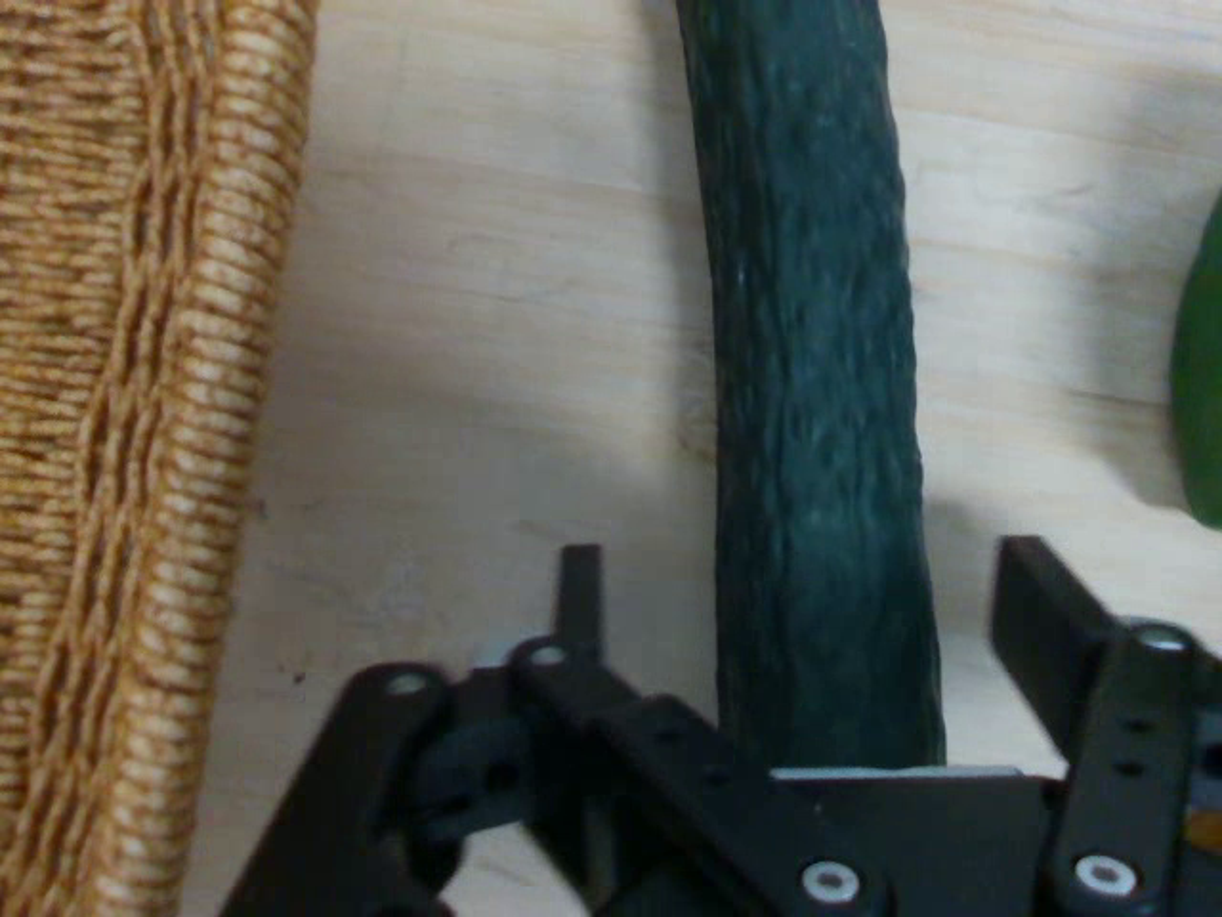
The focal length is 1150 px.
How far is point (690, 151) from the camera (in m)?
0.22
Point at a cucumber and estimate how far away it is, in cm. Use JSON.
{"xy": [802, 287], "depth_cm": 18.9}
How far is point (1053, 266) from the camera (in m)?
0.22
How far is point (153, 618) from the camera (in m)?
0.14
